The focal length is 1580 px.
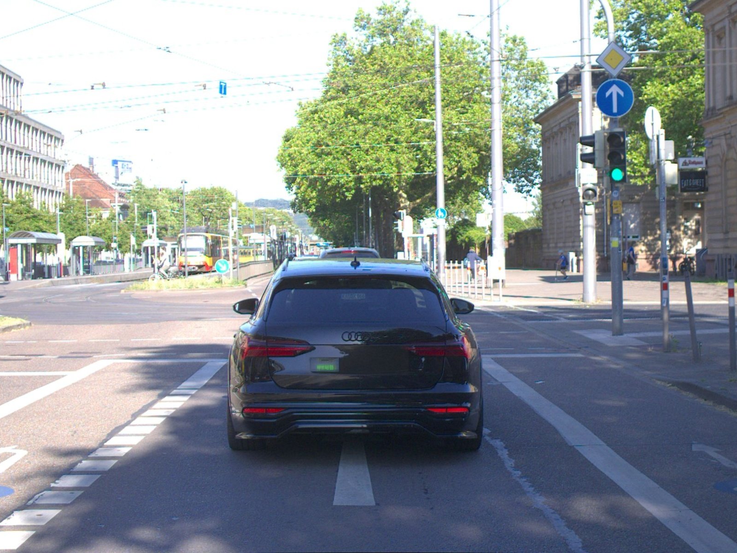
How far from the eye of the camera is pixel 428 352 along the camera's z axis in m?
10.5

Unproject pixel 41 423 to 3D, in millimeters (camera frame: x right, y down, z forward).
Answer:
(-2840, 1268, 13709)

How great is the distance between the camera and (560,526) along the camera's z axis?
8817 millimetres

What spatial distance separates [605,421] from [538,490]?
12.2 ft

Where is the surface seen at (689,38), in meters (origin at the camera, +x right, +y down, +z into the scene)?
(15.28, -11.24, 75.09)

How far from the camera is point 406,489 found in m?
10.2

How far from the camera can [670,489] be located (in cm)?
1004

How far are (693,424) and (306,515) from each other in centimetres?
541

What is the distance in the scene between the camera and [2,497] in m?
9.76

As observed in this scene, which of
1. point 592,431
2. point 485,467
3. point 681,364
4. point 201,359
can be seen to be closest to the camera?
point 485,467

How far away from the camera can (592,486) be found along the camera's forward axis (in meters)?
10.2

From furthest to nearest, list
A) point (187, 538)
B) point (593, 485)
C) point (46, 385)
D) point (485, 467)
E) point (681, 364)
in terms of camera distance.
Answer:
point (681, 364), point (46, 385), point (485, 467), point (593, 485), point (187, 538)

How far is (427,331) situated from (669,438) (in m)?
2.95

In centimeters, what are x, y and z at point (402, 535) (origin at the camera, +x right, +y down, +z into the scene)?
(18, 138, 846)

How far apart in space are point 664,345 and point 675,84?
175ft

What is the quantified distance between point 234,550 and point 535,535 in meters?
1.71

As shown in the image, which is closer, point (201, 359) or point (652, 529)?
point (652, 529)

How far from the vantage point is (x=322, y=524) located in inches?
348

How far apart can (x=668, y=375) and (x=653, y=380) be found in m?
0.43

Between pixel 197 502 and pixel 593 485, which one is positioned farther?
pixel 593 485

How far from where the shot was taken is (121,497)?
9672 mm

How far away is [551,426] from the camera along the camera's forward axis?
1349 cm

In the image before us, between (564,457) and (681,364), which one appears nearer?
(564,457)
